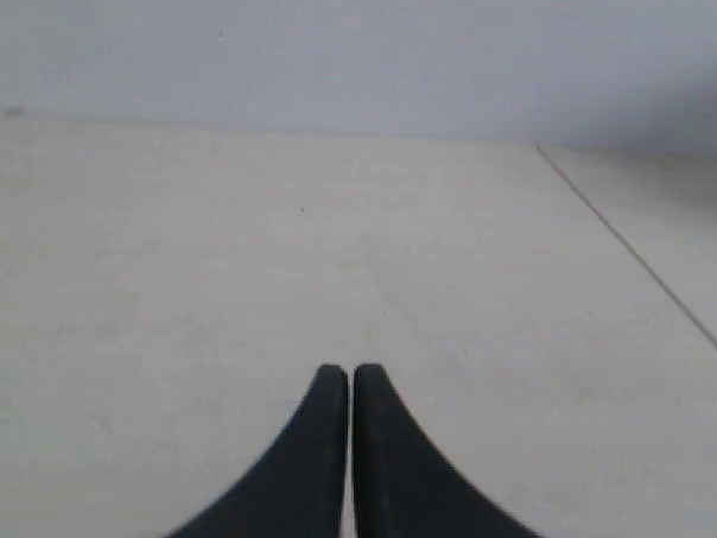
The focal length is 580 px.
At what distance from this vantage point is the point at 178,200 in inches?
19.81

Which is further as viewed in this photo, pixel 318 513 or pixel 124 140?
pixel 124 140

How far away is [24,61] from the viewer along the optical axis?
0.572 meters

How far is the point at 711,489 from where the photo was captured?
311mm

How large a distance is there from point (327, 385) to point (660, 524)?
261 mm

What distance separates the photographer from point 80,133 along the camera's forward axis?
586mm

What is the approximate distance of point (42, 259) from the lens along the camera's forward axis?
417mm

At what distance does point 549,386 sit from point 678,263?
0.225m

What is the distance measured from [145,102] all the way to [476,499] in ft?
2.038

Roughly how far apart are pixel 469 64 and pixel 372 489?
1.984ft

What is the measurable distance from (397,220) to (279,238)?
10.7 cm

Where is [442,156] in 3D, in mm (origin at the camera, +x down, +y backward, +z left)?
(-123, -636, -91)

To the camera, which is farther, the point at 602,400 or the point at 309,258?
the point at 309,258

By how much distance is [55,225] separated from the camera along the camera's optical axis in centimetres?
45.4

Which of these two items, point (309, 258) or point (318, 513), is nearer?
point (318, 513)

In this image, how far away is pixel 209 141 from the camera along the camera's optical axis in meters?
0.602

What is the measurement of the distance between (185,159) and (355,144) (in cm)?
18.1

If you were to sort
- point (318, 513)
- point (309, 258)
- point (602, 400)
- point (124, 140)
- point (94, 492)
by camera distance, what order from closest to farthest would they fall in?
point (318, 513), point (94, 492), point (602, 400), point (309, 258), point (124, 140)

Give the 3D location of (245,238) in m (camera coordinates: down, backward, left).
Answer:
(-0.024, -0.458, 0.089)

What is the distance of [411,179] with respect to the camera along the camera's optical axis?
22.71 inches

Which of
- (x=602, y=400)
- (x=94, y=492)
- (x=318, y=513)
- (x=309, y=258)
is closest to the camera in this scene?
(x=318, y=513)

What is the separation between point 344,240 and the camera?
470mm

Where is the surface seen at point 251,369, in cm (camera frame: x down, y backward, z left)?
(5.9, -34.3, 6.2)
